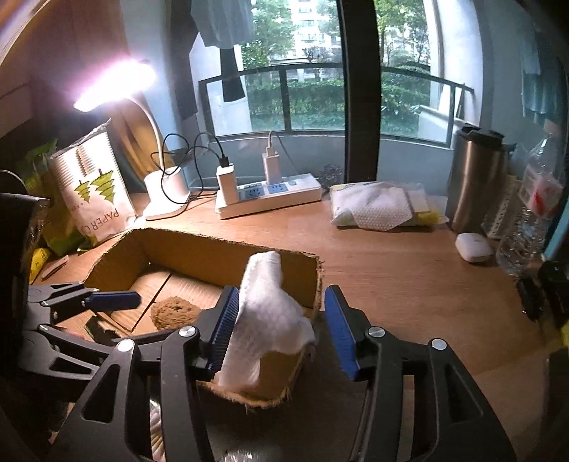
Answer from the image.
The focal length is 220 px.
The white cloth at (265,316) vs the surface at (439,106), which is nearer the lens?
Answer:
The white cloth at (265,316).
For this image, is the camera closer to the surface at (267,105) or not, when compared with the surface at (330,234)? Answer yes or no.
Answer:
No.
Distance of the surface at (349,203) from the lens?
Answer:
About 32.5 cm.
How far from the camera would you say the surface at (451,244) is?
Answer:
About 25.9 cm.
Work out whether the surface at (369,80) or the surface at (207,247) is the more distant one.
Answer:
The surface at (369,80).
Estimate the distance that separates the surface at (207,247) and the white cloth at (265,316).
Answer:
About 13.5 cm.
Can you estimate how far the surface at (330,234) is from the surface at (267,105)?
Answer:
About 36.3 cm.
